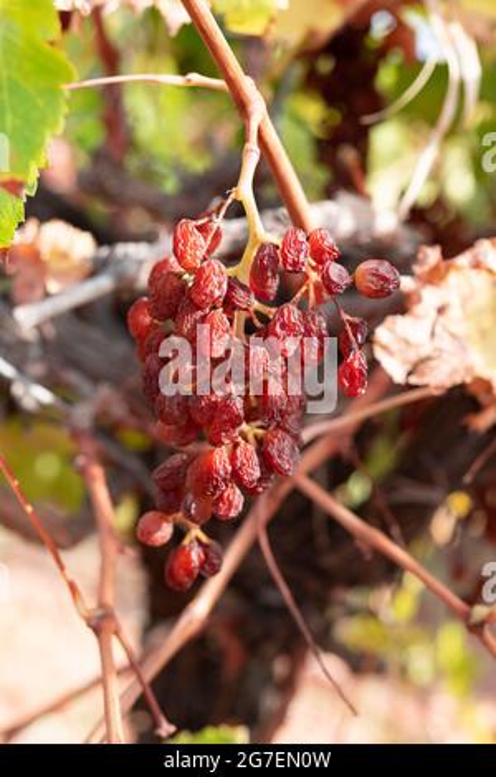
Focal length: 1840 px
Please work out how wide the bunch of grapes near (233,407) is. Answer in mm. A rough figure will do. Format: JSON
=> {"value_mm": 82}
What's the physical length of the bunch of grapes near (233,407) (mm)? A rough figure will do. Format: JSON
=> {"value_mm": 129}
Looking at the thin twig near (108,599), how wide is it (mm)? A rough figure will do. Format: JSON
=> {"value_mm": 7}
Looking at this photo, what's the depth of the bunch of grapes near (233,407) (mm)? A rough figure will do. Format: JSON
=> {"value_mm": 625}
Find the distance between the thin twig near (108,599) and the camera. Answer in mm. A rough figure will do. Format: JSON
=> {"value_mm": 749}
